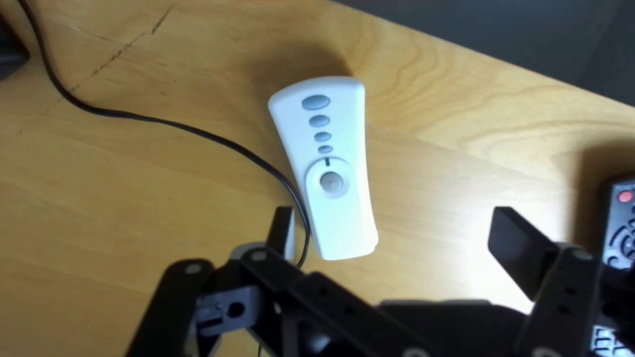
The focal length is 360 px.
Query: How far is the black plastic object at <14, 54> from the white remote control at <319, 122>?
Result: 196 mm
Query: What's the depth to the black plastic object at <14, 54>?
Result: 228 mm
